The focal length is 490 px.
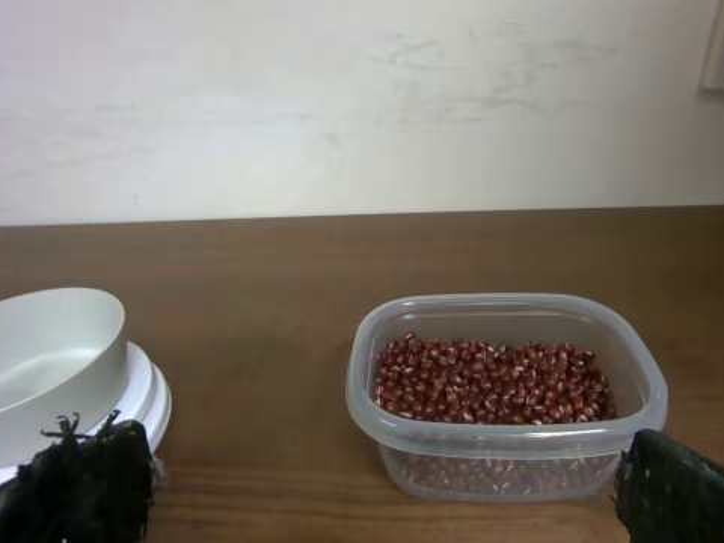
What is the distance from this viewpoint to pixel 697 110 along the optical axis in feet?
1.735

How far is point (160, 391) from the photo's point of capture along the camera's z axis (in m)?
0.331

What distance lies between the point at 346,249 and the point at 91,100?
35.2cm

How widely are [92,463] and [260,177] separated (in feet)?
1.857

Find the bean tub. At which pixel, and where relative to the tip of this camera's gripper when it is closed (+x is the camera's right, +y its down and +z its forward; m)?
(507, 388), offset (0.077, 0.031, 0.177)

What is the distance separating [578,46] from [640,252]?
0.760 feet

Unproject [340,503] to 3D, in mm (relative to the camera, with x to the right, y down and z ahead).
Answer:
(-12, 130, 275)

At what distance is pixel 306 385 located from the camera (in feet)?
1.190

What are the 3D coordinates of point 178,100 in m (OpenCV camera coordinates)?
(-0.213, -0.200, 0.584)

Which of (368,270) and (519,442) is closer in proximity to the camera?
(519,442)

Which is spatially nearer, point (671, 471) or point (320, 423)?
point (671, 471)

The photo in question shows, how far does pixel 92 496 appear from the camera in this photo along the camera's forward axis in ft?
0.263

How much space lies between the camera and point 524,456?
214mm

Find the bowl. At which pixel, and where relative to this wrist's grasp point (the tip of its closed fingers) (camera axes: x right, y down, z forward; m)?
(14, 371), offset (-0.230, 0.030, 0.234)

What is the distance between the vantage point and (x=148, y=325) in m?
0.449

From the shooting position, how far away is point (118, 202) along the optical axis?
2.149 ft

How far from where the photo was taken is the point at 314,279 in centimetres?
49.6

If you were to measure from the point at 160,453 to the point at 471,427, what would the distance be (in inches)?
8.24
